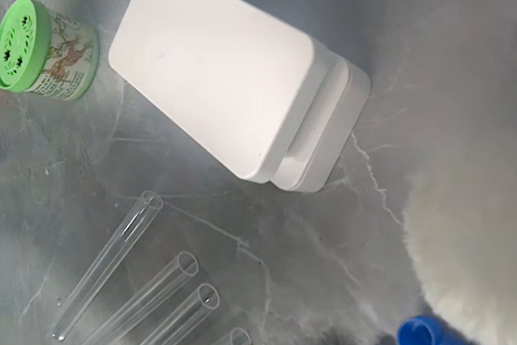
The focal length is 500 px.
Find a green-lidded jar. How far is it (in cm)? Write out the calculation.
Pixel: (44, 49)
Opposite edges: (37, 93), (54, 14)
Size in pixels = √((54 − 37)² + (93 − 14)²) = 81 px
True size ≈ 5.7 cm
Depth = focal length × true size / size in pixels = 500 × 5.7 / 81 = 35.2 cm
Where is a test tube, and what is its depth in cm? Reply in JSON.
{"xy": [148, 205], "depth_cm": 33.7}
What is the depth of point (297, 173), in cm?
23.6
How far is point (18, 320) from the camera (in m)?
0.414
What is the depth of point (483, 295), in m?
0.131
